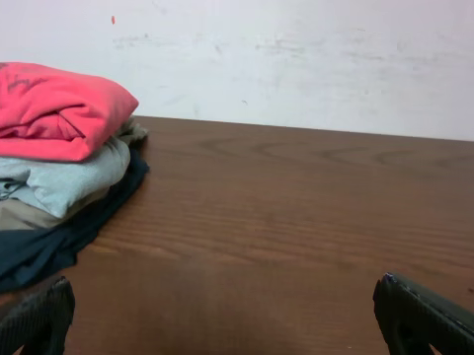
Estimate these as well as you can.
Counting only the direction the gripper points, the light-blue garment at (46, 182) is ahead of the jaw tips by 162 mm.
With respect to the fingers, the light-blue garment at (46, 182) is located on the left.
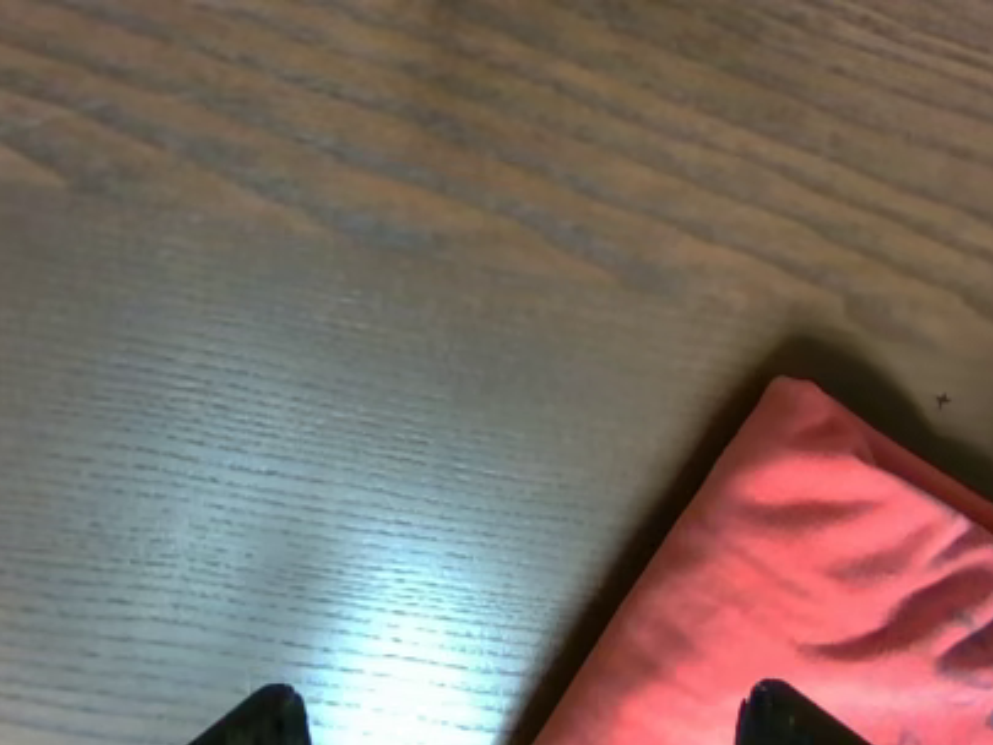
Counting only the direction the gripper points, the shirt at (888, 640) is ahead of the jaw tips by 118 mm.
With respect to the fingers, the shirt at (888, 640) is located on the right.
